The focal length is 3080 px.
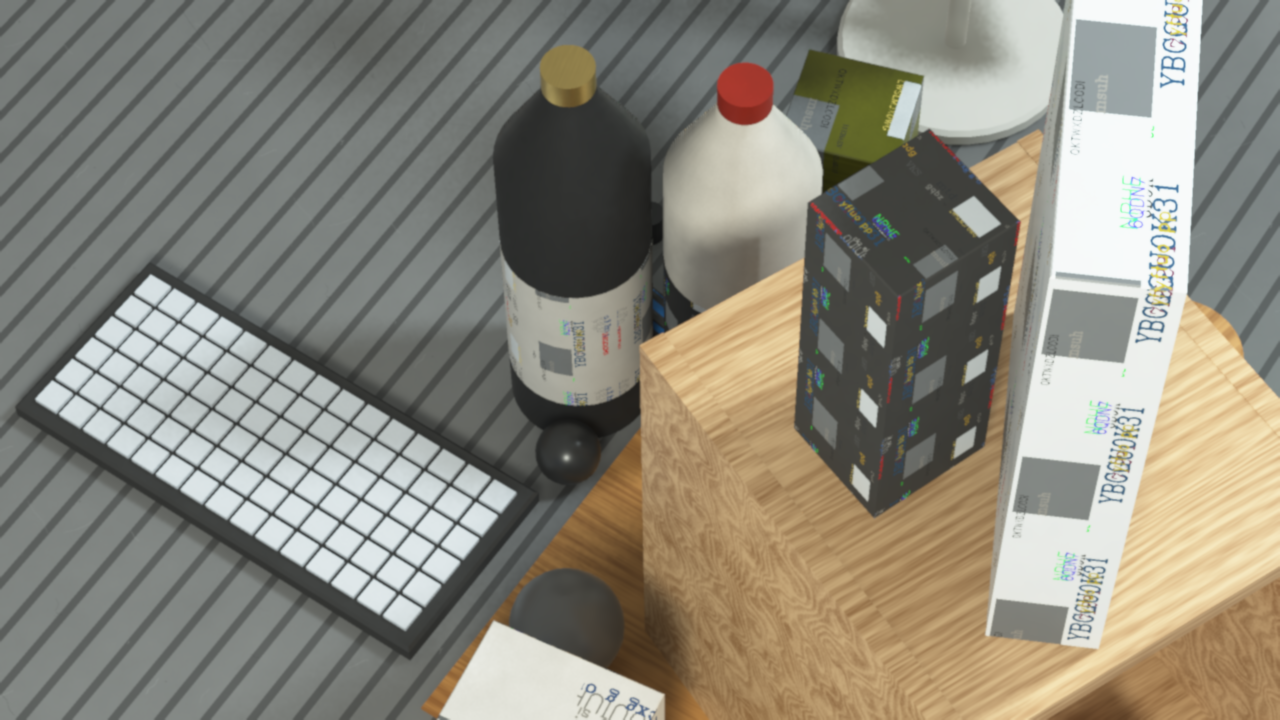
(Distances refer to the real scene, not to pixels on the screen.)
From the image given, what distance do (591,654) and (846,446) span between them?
1.063ft

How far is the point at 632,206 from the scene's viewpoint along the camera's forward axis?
5.597 feet

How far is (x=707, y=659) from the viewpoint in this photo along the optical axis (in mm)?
1721

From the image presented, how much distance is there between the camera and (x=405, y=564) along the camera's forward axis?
1.819 m

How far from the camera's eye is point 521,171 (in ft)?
5.535

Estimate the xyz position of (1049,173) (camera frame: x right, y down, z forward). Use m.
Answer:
(0.175, -0.080, 1.321)

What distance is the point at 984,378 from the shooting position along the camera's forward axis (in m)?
1.458

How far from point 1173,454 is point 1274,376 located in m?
0.411

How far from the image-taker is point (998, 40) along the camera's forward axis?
6.667 ft

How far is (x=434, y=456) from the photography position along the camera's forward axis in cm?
186.3

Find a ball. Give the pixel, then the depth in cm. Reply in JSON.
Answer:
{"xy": [571, 614], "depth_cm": 174.3}

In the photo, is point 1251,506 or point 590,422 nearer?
point 1251,506

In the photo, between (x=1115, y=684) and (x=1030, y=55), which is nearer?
(x=1115, y=684)

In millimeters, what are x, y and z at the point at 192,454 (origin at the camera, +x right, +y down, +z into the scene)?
(-270, 57, 1862)

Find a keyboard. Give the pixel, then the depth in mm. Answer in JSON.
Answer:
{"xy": [279, 458], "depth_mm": 1862}

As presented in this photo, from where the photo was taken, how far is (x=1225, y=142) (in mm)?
2002

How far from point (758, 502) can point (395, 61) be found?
641 mm

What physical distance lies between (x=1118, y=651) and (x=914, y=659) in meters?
0.097

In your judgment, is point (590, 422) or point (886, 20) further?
point (886, 20)
